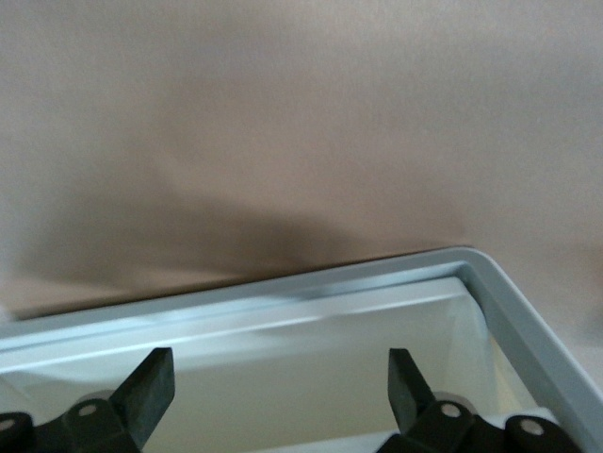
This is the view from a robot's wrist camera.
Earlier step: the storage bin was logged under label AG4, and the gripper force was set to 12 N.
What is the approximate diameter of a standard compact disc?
A standard compact disc is approximately 12 centimetres in diameter.
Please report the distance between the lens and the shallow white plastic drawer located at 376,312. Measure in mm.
about 181 millimetres
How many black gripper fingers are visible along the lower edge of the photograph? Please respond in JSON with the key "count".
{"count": 2}
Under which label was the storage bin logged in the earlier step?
The storage bin was logged under label AG4.
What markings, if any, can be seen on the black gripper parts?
The black gripper parts bear round, greyish screw-like spots.
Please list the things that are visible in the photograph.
The photograph shows a white container with a pale grey rim, two black gripper fingers, and a plain beige surface.
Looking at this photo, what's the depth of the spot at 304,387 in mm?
about 224 millimetres
